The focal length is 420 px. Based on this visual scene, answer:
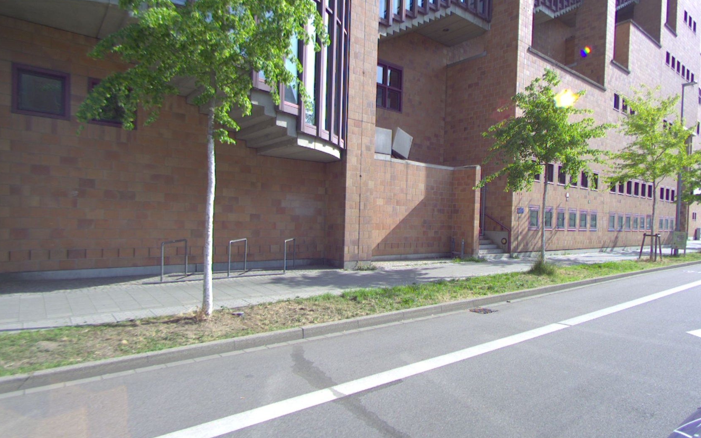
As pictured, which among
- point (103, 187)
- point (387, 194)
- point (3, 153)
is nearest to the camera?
point (3, 153)

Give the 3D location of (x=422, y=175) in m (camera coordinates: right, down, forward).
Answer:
(2.55, -1.49, 14.73)

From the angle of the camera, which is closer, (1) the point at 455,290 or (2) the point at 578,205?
(1) the point at 455,290

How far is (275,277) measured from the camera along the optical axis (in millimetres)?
9565

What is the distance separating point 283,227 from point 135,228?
3664 millimetres

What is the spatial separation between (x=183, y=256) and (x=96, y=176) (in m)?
2.42

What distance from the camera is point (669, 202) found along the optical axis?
2852 cm

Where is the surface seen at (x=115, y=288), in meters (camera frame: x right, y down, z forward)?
(-4.34, 1.23, 7.69)

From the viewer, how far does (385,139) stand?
13583mm

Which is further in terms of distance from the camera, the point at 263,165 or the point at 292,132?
the point at 263,165

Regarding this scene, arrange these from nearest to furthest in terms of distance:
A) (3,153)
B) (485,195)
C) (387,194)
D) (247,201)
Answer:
(3,153)
(247,201)
(387,194)
(485,195)

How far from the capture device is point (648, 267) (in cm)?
1513

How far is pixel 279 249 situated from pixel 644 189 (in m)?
24.5

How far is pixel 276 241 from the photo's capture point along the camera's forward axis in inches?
444

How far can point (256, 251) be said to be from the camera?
10.9 m

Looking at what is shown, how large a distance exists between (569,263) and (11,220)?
15872 millimetres

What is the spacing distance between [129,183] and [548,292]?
9.85 meters

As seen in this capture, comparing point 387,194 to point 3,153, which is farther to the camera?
point 387,194

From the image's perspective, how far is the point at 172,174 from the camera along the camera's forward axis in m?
9.62

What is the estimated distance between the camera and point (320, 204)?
12.1 m

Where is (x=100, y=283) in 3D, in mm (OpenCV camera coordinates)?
(-4816, 1207, 8043)

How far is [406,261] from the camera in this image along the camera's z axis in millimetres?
13627

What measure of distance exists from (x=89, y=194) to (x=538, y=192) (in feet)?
52.9
